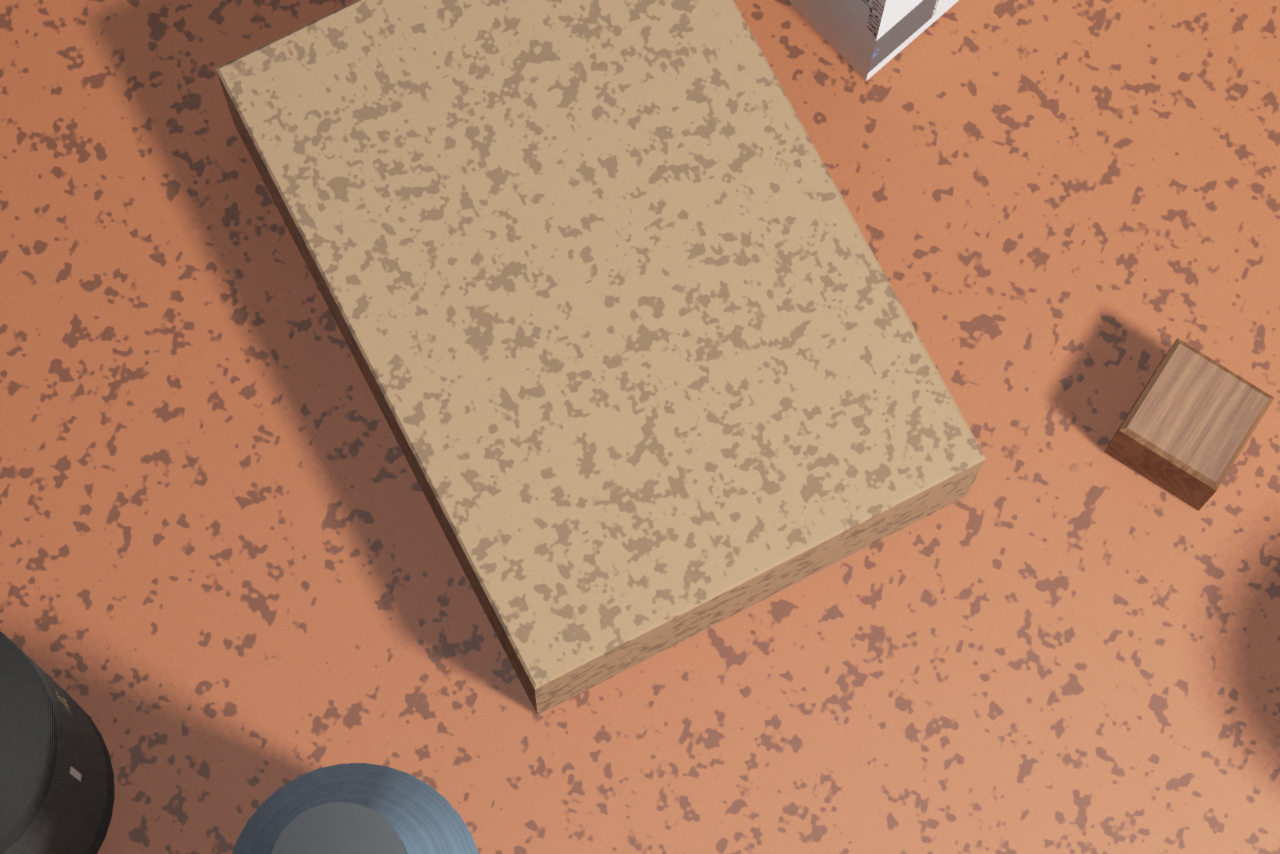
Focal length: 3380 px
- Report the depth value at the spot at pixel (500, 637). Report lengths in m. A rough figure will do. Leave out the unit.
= 0.89
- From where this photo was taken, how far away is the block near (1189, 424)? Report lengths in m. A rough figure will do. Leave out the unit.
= 0.89
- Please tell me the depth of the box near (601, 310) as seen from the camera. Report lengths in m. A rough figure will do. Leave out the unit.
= 0.88
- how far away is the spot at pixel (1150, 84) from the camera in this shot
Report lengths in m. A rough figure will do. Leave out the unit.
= 0.95
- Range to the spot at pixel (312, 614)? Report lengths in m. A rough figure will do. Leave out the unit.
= 0.91
